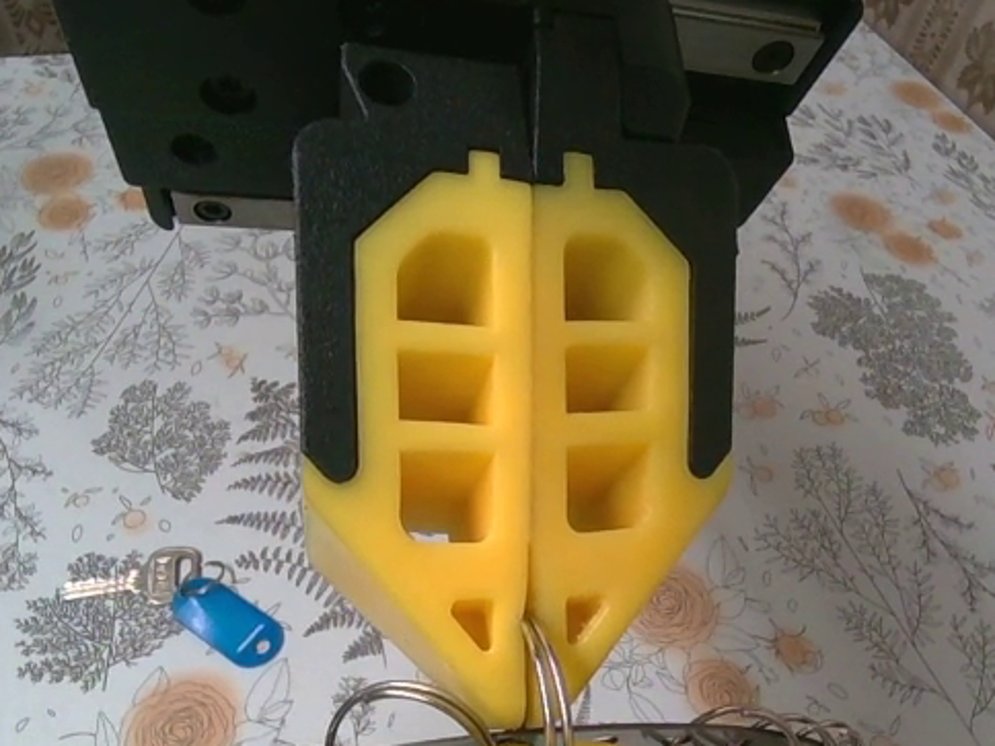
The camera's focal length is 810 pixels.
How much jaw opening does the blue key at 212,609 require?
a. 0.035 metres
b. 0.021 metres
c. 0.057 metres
b
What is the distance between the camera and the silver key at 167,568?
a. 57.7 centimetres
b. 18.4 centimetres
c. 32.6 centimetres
c
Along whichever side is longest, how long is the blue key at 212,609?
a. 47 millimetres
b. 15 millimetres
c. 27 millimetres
a
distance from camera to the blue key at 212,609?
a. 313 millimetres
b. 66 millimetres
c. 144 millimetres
a
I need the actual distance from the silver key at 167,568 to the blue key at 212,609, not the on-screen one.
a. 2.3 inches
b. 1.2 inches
b
